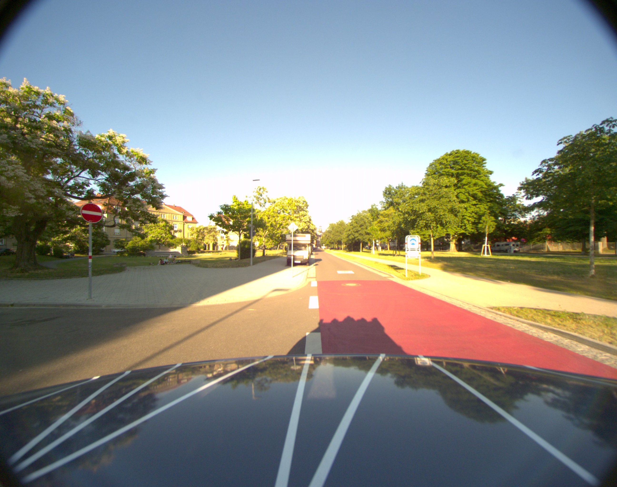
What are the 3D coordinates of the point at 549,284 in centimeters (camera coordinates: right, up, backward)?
(908, -147, -820)

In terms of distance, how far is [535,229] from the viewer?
49078mm

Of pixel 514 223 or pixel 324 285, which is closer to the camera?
pixel 324 285

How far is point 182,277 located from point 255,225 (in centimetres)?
832

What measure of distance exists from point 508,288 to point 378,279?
5092 mm

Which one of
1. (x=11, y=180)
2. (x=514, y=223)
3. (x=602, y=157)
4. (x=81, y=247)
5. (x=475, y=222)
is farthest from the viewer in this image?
(x=514, y=223)

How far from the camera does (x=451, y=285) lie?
943 centimetres

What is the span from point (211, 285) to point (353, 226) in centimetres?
4051

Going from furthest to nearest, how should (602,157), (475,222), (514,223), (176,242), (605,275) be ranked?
(176,242) → (514,223) → (475,222) → (605,275) → (602,157)

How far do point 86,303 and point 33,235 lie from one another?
36.7ft

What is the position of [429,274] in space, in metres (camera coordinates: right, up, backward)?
(6.88, -1.65, -12.49)

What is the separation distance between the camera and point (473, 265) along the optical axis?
611 inches

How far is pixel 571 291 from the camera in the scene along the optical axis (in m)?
7.22

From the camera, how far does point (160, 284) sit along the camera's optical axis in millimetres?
9424

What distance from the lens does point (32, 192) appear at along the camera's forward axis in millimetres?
9263

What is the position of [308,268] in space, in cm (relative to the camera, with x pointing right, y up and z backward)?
(-7, -188, -1780)

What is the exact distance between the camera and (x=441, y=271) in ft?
45.3

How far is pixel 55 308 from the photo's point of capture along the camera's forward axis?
20.1 ft

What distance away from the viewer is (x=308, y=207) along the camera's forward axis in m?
59.2

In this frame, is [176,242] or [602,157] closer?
[602,157]

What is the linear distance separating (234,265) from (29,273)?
10497 millimetres

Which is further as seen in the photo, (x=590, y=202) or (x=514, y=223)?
(x=514, y=223)

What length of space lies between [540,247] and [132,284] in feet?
254
